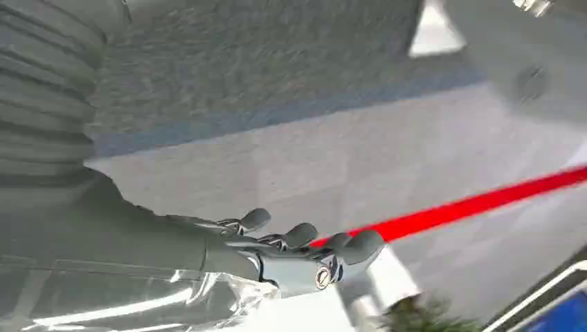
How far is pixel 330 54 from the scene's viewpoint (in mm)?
1023

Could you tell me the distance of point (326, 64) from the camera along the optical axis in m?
1.040

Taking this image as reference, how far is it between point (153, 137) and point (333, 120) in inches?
26.53

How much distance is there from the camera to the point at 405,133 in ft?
4.568

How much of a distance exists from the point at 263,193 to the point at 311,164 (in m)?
0.248

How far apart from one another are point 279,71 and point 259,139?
272 millimetres

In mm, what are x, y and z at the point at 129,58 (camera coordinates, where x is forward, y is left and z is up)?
(849, 471, 314)

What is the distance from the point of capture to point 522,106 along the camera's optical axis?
0.813m

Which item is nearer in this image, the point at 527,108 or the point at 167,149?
the point at 527,108

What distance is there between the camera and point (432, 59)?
117.7 cm

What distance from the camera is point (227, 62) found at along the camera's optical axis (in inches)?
36.80

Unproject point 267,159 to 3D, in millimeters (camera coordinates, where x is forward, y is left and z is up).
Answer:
(1226, 108, 35)

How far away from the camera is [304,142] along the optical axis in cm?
122.9

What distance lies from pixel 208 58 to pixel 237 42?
0.332ft

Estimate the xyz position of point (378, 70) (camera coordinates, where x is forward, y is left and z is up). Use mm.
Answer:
(1130, -321, 371)

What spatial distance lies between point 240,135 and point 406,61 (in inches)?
27.43

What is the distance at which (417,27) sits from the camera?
1.055 meters

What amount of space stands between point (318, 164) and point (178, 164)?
586mm

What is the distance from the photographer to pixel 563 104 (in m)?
0.722

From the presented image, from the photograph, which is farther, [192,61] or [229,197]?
[229,197]

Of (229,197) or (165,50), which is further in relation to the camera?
(229,197)
